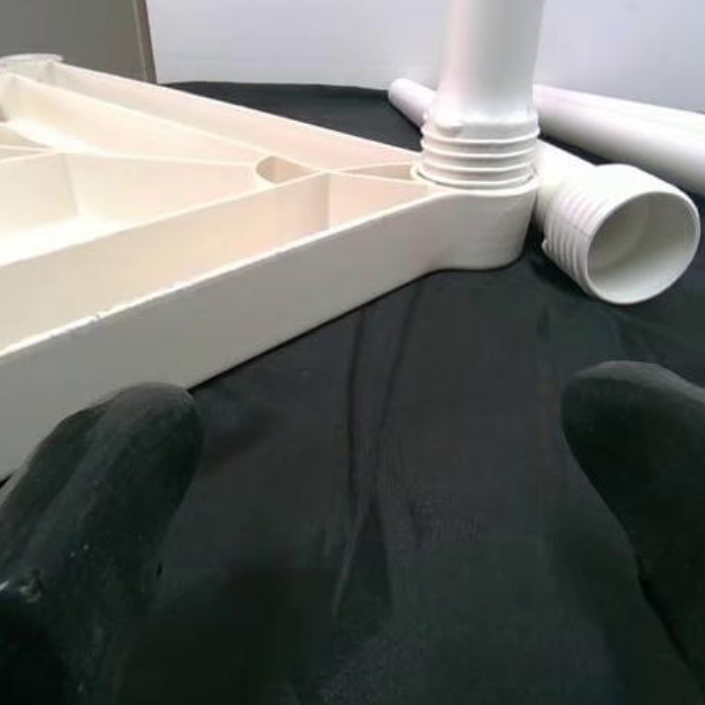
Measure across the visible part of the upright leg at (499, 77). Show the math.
True span ≈ 3.3 cm
Opposite edges: (441, 72), (532, 80)
Apparent span = √((532 - 441)² + (80 - 72)²) = 91 px
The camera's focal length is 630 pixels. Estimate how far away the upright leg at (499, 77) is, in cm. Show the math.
Depth = focal length × true span / apparent span = 630 × 3.3 / 91 = 22.8 cm
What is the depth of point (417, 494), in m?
0.149
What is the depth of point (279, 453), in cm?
16.2
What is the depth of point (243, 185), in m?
0.270
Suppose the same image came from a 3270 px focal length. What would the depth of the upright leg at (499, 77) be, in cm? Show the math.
Depth = focal length × true span / apparent span = 3270 × 3.3 / 91 = 118.6 cm
